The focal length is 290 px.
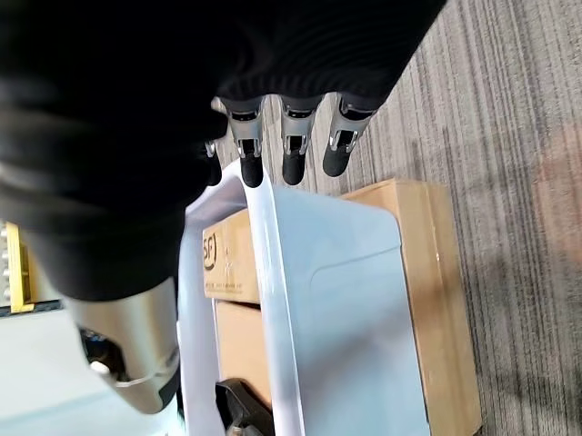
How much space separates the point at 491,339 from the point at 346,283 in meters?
0.36

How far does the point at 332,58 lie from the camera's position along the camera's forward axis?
2.60 inches

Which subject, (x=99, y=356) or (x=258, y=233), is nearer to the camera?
(x=99, y=356)

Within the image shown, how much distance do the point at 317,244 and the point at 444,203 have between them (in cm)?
32.6

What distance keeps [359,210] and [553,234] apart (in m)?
0.32

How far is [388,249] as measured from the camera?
40.2 centimetres

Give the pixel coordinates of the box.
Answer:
(346, 309)

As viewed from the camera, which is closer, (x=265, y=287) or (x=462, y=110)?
(x=265, y=287)

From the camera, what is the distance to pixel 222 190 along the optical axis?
1.102ft

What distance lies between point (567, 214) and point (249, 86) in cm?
55.6

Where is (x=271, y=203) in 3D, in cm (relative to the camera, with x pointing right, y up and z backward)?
(-0.5, 2.5, -25.6)

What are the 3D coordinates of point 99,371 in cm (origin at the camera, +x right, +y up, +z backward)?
(-4.6, -3.6, -7.4)

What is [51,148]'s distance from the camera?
47mm

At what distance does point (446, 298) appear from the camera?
0.48 m

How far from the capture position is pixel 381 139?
0.62 metres

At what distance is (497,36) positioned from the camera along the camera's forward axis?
0.46 metres

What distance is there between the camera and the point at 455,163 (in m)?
0.52

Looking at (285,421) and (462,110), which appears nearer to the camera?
(285,421)
